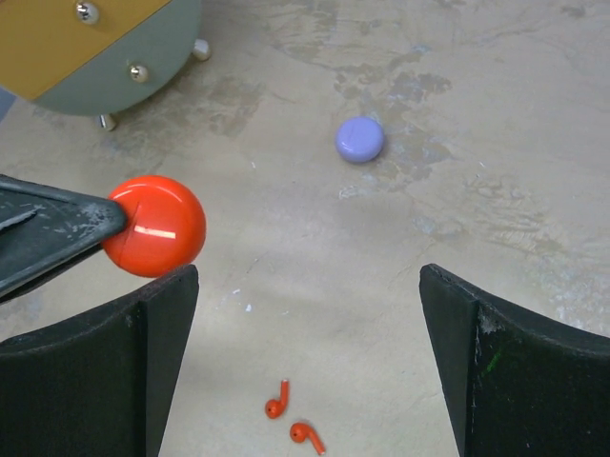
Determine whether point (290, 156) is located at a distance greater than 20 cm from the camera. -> yes
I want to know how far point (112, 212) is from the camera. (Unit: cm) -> approx. 16.3 cm
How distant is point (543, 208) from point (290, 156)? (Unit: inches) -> approx. 9.9 in
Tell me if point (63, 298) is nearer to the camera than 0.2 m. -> no
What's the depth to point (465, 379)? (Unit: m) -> approx. 0.106 m
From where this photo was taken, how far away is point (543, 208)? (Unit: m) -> approx. 0.330 m
